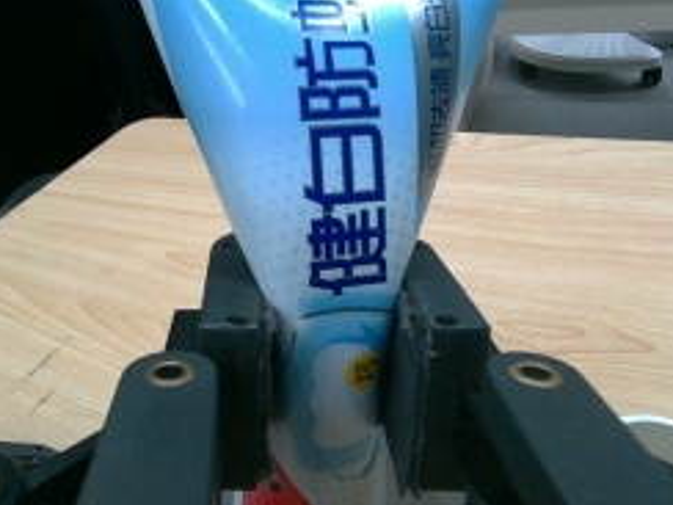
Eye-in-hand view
Input: Is the blue toothpaste tube near [343, 117] more in the foreground than the point at [128, 106]? Return a boolean.
Output: true
Input: So how far away from us is the point at [514, 31] in this picture?
Output: 1.395 meters
Input: Measure the straight-line distance from the blue toothpaste tube near [343, 117] to the point at [128, 106].
Output: 1.494 meters
Input: How much distance separates the camera from the point at [194, 197]?
Output: 0.415 meters
Input: What's nearer the camera in this picture, the point at [274, 111] or the point at [125, 315]?
Output: the point at [274, 111]
